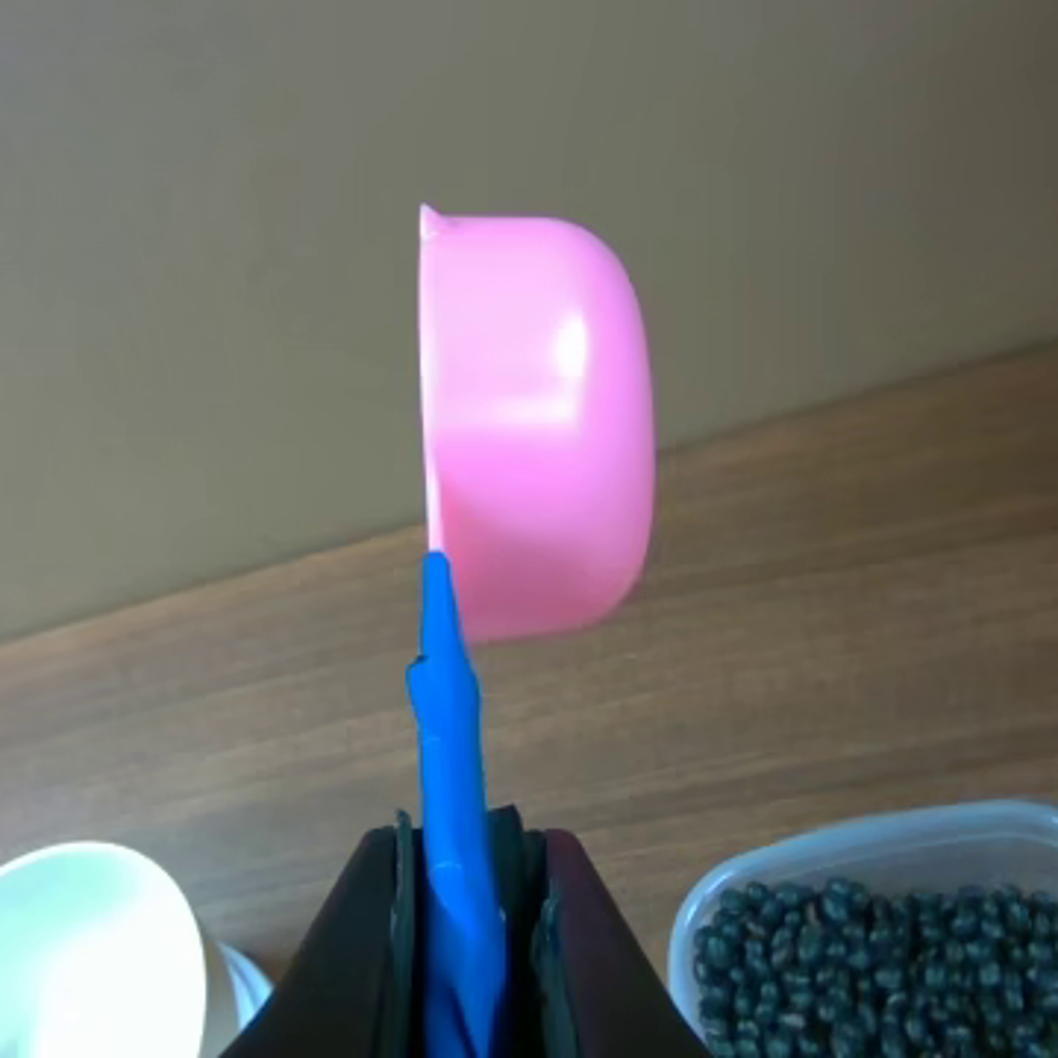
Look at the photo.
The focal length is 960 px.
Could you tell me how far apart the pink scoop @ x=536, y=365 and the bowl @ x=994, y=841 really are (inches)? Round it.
around 12 in

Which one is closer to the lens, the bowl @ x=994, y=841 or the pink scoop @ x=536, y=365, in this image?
the pink scoop

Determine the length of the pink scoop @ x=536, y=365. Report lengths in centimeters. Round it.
around 6 cm

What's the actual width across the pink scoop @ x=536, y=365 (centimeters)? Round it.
around 3 cm

